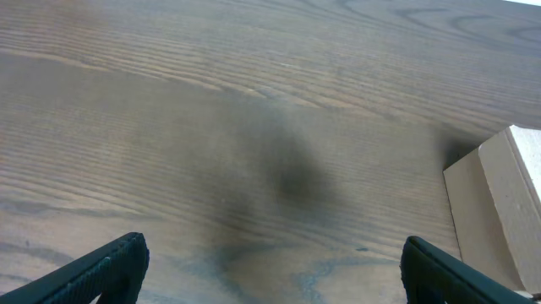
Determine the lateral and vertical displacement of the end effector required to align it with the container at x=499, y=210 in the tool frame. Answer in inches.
8.0 in right; 3.2 in down.
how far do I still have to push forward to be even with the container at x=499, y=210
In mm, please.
125 mm.
